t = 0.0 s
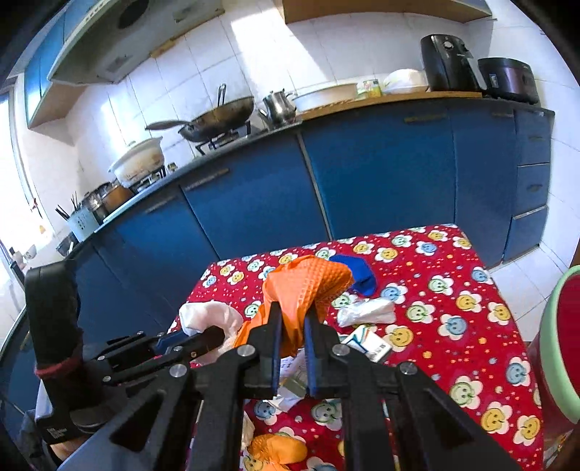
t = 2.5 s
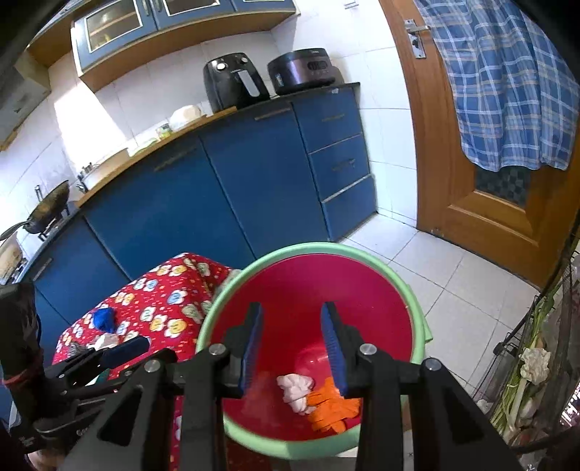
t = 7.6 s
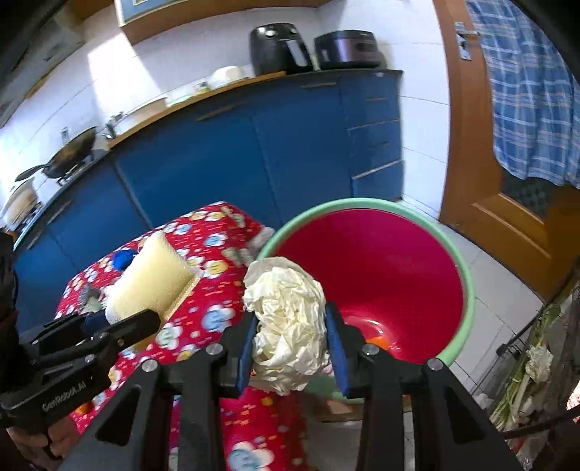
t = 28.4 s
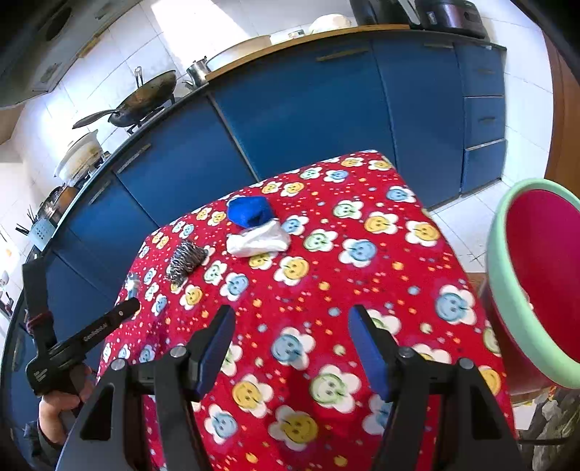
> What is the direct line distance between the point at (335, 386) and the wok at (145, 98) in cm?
89.2
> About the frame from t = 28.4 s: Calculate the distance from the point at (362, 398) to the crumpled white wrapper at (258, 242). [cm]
19.5
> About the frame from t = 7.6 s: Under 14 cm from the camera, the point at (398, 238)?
No
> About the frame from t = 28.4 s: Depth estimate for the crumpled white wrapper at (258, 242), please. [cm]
25.6
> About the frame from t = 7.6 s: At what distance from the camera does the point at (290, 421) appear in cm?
16.2
